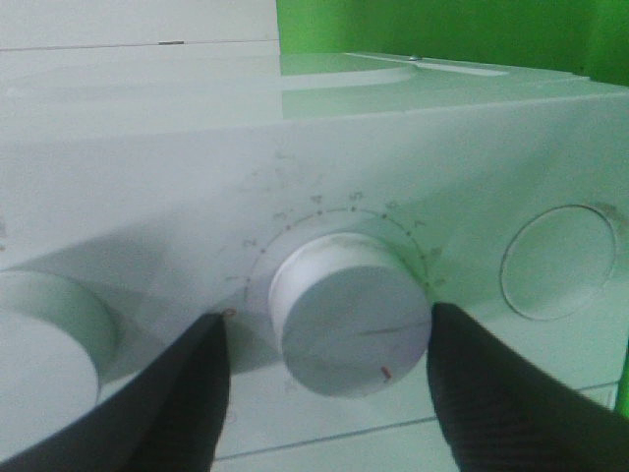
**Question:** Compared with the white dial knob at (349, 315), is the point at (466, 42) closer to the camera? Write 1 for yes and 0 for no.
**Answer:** 0

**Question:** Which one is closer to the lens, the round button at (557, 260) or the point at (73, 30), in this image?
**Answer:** round button at (557, 260)

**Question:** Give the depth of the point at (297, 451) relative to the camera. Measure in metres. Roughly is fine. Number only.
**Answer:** 0.14

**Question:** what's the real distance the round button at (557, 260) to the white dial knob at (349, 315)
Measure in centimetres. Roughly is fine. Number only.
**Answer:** 6

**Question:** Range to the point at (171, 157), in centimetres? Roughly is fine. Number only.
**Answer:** 11

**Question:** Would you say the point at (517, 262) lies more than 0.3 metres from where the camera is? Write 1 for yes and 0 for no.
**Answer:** 0

